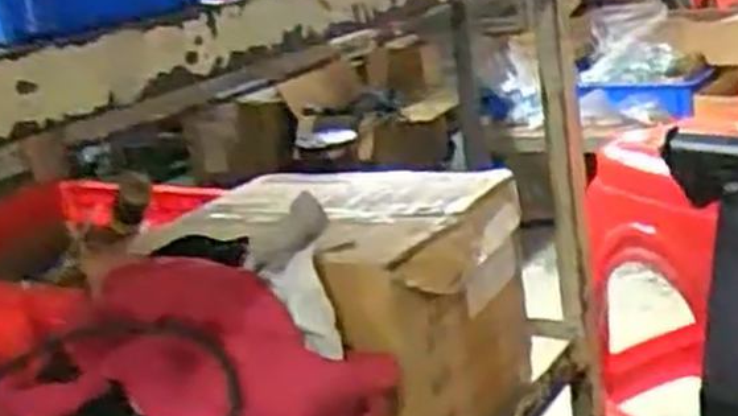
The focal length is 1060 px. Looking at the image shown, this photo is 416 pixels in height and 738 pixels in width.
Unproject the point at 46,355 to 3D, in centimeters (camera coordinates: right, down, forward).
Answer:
(-23.5, 10.8, 80.2)

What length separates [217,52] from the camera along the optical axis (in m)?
0.584

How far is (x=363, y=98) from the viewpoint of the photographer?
247.8cm

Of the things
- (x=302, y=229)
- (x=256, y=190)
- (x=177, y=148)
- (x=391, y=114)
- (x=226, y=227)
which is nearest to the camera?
(x=302, y=229)

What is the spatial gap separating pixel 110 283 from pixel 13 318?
303 millimetres

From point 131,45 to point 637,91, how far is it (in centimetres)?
185.5

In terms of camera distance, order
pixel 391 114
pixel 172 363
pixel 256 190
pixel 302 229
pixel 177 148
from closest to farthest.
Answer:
1. pixel 172 363
2. pixel 302 229
3. pixel 256 190
4. pixel 391 114
5. pixel 177 148

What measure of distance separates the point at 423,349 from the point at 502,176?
0.674ft

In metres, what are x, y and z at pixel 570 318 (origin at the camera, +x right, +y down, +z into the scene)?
(0.208, 0.114, 1.081)

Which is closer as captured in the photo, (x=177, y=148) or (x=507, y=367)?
(x=507, y=367)

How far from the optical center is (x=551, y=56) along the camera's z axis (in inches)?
39.04

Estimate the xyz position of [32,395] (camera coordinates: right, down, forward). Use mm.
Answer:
(-240, 134, 785)

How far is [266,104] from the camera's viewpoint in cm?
263.4

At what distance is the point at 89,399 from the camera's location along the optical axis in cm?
76.0

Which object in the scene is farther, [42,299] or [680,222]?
[680,222]

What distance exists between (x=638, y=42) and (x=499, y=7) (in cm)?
46.8

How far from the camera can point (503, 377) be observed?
94.9 cm

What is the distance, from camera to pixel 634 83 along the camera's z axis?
224.7 cm

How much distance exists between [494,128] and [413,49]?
555 mm

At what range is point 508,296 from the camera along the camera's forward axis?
3.154 ft

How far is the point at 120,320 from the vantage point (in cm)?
79.6

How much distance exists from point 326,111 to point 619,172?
1380 mm

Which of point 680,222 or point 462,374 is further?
point 680,222
